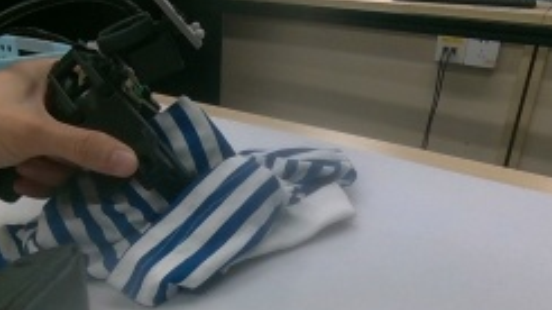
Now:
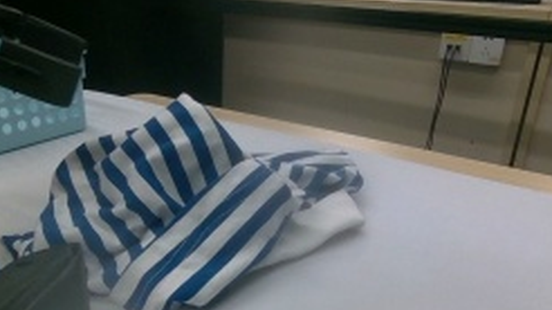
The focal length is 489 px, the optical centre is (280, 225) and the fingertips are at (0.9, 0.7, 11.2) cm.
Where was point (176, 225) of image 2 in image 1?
[170, 214]
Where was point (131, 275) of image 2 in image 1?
[128, 260]
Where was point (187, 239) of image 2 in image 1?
[180, 227]
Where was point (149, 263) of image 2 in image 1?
[144, 249]
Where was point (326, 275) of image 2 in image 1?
[318, 265]
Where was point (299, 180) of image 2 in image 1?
[293, 174]
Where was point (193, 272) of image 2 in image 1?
[186, 257]
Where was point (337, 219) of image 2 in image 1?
[329, 211]
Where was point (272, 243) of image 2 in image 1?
[263, 231]
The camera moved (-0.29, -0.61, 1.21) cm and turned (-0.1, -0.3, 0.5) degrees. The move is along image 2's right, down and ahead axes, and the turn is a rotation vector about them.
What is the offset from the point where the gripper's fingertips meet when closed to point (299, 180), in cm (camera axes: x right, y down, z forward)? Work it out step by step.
Same point in image 1: (293, 174)
Lens distortion: small
With the camera's turn undone = (293, 174) rotated by (0.1, 0.3, -0.5) degrees = (295, 173)
Shift in y = 173 - 180 = -7 px, too small to triangulate
Estimated depth ≈ 35.7 cm
Right of the camera = (x - centre x) × depth / focal length = (299 - 280) × 35.7 / 489 = 1.4 cm
Down from the camera = (y - centre y) × depth / focal length = (180 - 225) × 35.7 / 489 = -3.3 cm
From the fingertips = (right, down, depth) - fingertips = (1.4, -3.3, 35.7) - (0.9, 0.7, 11.2) = (0.5, -4.0, 24.5) cm
Would the fingertips close on that exact spot? no
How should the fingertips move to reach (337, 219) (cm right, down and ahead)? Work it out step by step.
Same point in image 1: (329, 211)
Lens distortion: small
With the camera's turn undone = (329, 211) rotated by (0.1, 0.3, -0.5) degrees = (331, 210)
Shift in y = 210 - 219 = -9 px, too small to triangulate
Estimated depth ≈ 33.6 cm
Right of the camera = (x - centre x) × depth / focal length = (337 - 280) × 33.6 / 489 = 3.9 cm
Down from the camera = (y - centre y) × depth / focal length = (219 - 225) × 33.6 / 489 = -0.4 cm
From the fingertips = (right, down, depth) - fingertips = (3.9, -0.4, 33.6) - (0.9, 0.7, 11.2) = (3.0, -1.1, 22.4) cm
Would the fingertips close on that exact spot? no
